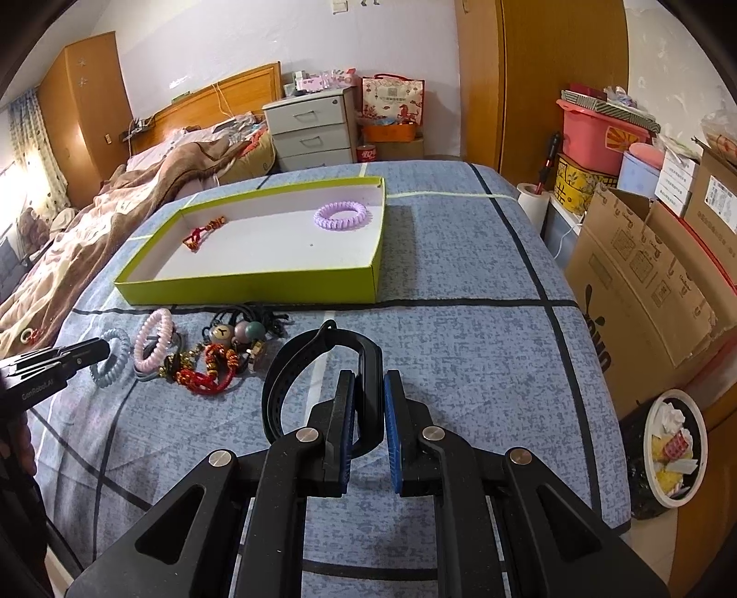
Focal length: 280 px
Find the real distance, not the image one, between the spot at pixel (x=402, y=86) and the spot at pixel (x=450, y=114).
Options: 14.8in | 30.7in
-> 14.8in
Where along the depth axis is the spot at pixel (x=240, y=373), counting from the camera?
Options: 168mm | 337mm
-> 168mm
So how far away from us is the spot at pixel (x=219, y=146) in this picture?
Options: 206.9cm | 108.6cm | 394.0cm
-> 108.6cm
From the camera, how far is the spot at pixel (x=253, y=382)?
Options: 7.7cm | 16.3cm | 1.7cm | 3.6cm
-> 16.3cm
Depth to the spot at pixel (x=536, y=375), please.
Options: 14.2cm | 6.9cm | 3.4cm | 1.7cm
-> 14.2cm
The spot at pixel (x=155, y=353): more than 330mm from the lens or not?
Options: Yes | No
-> No
